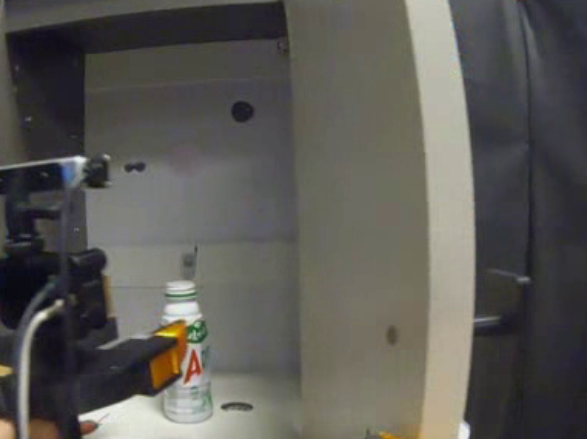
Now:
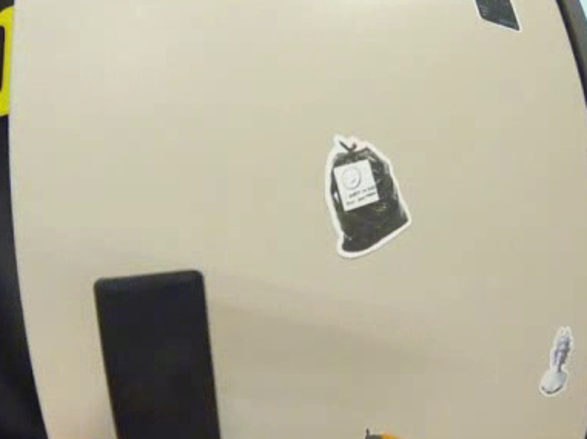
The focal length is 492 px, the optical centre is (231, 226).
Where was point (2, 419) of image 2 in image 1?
out of view
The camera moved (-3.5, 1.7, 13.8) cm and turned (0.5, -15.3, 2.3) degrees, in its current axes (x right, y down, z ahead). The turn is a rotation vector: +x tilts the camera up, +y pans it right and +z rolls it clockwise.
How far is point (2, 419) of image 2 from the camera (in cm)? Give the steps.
Same point in image 1: out of view, so can't triangulate
Depth by eye: about 85.4 cm
